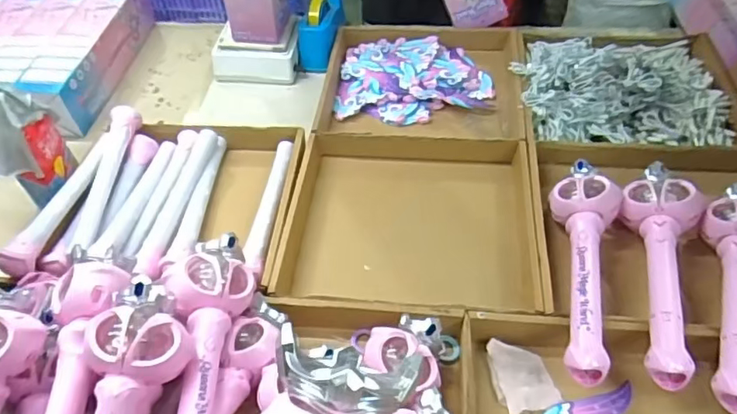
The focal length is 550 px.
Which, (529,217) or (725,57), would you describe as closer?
(529,217)

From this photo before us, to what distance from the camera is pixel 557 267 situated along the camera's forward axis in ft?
2.687

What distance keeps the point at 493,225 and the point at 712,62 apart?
58.5 centimetres

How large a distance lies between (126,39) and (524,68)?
0.846 meters

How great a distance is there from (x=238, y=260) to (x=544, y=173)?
0.554 metres

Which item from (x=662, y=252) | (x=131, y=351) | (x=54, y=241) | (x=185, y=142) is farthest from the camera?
(x=185, y=142)

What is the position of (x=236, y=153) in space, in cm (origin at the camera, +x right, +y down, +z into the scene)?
(-24.2, -9.7, 100.3)

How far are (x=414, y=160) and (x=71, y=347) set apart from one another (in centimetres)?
56.7

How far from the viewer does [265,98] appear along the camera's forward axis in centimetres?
114.8

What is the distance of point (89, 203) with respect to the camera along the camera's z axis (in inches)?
34.57

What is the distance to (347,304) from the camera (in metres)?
0.753

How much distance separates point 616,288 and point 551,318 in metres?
0.147

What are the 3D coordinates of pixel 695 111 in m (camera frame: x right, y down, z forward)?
(0.570, -0.167, 0.955)

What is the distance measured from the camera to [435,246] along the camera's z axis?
2.797 feet

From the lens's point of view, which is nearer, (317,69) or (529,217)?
(529,217)

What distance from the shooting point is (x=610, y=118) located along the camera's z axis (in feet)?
3.127

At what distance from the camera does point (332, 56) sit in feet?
3.654

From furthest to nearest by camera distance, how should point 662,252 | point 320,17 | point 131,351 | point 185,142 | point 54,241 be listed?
1. point 320,17
2. point 185,142
3. point 54,241
4. point 662,252
5. point 131,351

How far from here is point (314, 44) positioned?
3.741 ft

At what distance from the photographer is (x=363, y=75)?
1129 mm

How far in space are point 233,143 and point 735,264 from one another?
2.686 ft

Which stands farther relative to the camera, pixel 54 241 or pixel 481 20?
pixel 481 20

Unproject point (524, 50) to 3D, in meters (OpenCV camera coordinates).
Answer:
(0.315, -0.315, 1.106)
